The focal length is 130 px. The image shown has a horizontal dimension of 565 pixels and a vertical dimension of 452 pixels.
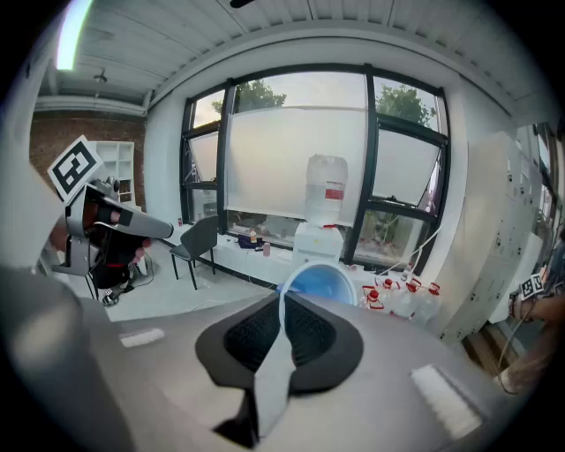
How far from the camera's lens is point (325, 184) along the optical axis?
0.71 m

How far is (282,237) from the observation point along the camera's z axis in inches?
64.55

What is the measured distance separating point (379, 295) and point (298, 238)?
74.9 centimetres

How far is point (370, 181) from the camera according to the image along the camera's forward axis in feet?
3.51

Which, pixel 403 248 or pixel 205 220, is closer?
pixel 205 220

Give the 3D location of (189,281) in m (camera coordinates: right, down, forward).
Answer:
(-1.089, 0.634, 1.313)

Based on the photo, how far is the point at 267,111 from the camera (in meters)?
1.23

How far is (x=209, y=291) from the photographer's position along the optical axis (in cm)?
123.9

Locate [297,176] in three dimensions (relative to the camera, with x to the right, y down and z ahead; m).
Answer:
(0.156, -0.540, 1.352)

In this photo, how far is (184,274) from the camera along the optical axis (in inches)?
55.30

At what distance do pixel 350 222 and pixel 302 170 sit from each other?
73.8cm

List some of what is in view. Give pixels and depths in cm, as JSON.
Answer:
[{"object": "cup", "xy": [316, 283], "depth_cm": 12.3}]

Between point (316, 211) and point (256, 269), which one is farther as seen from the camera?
point (256, 269)

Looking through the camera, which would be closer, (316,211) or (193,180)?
(316,211)

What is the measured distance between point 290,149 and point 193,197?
174.0 centimetres

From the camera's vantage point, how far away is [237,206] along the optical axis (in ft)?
5.50

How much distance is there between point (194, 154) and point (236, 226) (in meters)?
1.34

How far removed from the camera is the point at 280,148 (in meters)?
1.32
